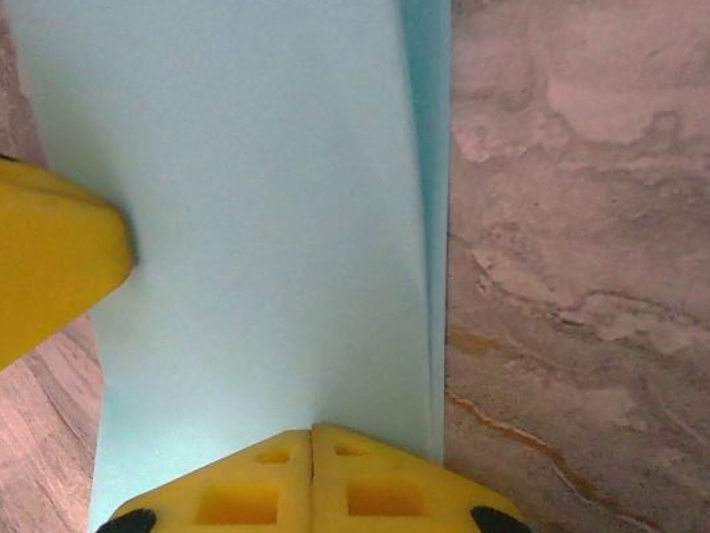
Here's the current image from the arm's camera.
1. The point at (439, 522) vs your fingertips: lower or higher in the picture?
Lower.
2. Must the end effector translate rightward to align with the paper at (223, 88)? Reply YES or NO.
NO.
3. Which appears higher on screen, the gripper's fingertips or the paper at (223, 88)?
The paper at (223, 88).
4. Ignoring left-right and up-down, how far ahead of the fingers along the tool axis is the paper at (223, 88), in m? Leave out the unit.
0.02
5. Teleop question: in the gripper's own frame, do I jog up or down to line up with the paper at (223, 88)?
up
